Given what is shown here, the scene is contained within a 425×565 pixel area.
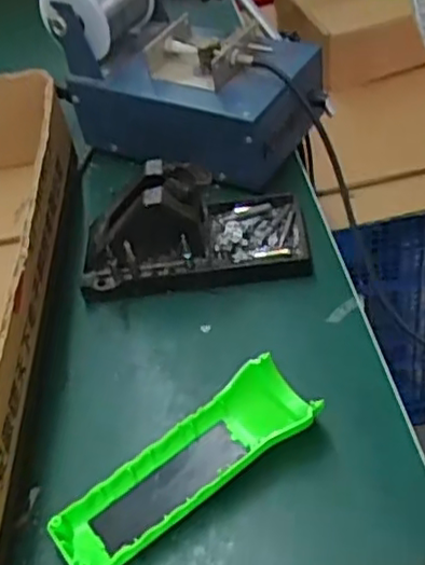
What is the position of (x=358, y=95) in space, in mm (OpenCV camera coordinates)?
(195, -250, 956)

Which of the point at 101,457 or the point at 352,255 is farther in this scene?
the point at 352,255

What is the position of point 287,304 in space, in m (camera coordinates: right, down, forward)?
(0.050, 0.015, 0.470)

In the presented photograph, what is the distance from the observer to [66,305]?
498 millimetres

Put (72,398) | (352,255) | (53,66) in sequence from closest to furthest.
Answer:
(72,398)
(53,66)
(352,255)

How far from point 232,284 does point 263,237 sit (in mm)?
47

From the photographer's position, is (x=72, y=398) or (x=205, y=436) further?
(x=72, y=398)

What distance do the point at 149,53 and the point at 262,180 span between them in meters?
0.141

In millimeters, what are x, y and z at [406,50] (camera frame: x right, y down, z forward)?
(253, -303, 936)

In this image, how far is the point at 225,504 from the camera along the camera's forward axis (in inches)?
14.89

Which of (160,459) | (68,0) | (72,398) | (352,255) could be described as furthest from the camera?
(352,255)

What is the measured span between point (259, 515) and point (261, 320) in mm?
137

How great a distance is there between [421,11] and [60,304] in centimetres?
30.7

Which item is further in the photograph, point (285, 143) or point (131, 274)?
point (285, 143)

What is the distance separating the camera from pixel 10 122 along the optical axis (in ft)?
1.873

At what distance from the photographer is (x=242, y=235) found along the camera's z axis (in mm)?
511

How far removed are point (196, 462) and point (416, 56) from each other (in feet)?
2.435

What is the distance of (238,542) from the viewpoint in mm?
360

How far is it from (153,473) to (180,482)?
0.71 inches

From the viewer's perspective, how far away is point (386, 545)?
0.348m

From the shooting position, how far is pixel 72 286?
508mm

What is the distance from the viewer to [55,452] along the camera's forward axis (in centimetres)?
41.5

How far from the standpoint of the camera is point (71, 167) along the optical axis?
0.586 meters
